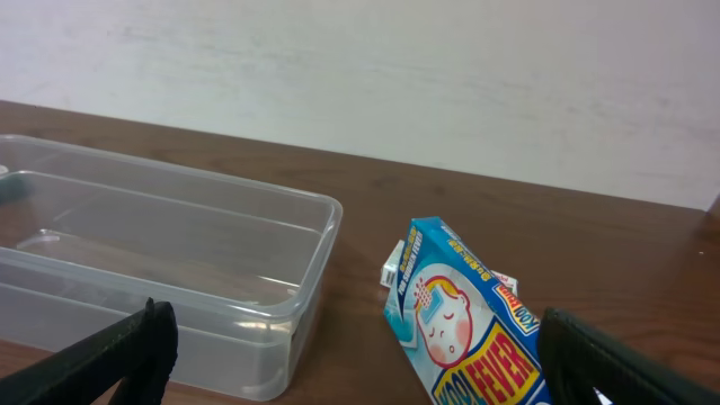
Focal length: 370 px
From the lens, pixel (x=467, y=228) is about 45.8 centimeters away.
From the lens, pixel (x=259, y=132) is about 60.1 centimeters away.
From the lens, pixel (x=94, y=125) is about 59.8 centimeters away.
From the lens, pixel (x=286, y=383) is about 24.0 centimeters away.
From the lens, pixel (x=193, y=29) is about 53.3 centimeters away.
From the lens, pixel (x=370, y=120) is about 57.0 centimeters away.
